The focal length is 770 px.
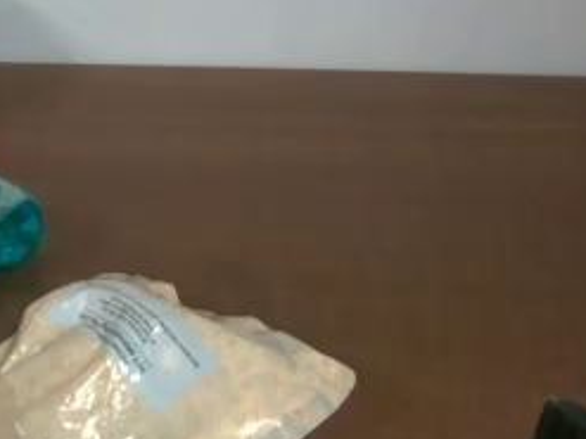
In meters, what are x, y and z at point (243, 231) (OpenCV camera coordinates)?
(-0.029, 0.006, 0.432)

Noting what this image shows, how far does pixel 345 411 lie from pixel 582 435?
0.25 meters

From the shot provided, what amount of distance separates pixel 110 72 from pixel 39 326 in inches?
13.88

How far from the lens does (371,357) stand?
36.2 cm

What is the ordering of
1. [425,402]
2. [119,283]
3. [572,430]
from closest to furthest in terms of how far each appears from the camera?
[572,430], [119,283], [425,402]

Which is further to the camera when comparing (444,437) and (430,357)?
(430,357)

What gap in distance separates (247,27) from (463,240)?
0.26 m

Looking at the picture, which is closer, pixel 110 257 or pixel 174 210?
pixel 110 257

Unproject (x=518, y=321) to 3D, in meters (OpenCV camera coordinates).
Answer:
(0.103, 0.047, 0.389)

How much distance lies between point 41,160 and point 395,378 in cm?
26.5

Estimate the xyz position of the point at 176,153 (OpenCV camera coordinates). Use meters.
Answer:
(-0.077, -0.044, 0.502)

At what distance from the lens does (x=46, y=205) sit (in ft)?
1.45

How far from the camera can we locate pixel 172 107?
1.820 ft

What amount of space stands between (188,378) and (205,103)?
1.044 feet

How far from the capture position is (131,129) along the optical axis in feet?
1.72

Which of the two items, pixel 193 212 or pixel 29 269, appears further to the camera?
pixel 193 212

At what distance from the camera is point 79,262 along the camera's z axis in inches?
15.69

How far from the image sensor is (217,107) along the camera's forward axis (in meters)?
0.56

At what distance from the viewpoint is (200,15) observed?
0.59 m

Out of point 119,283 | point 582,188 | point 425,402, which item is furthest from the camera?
point 582,188

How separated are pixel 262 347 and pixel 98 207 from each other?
18.0 cm

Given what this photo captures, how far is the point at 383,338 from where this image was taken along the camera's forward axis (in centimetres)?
37.1

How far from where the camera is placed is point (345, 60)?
0.62 meters
